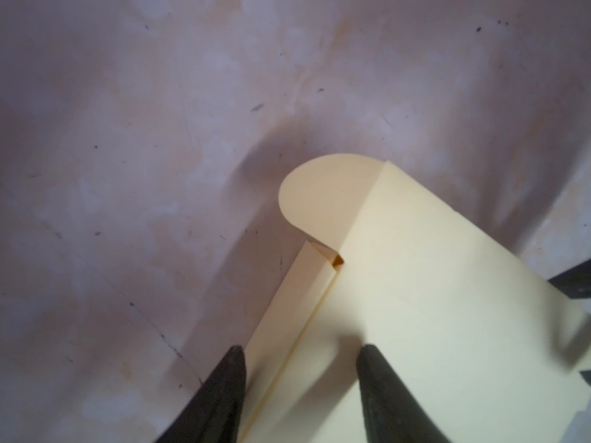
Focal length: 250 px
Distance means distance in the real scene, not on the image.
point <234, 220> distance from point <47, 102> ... 9.2cm
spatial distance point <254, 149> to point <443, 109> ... 10.9cm
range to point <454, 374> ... 10.4cm
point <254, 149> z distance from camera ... 12.6cm
